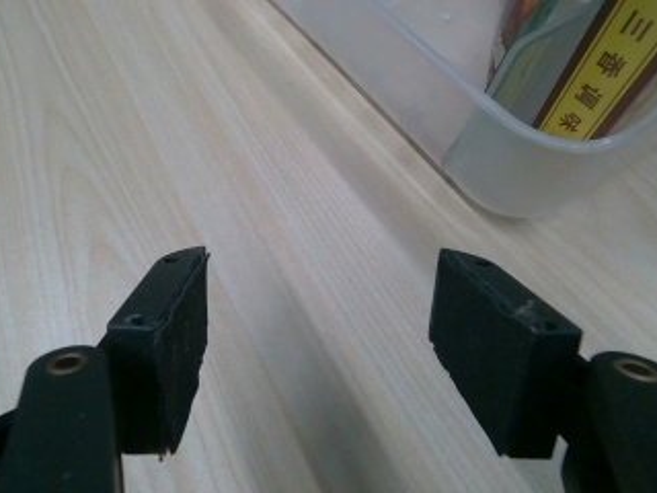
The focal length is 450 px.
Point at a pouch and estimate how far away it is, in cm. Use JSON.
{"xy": [633, 62], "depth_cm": 12.3}
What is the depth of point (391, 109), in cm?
17.9
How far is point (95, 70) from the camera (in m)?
0.22
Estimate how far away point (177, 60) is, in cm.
21.9
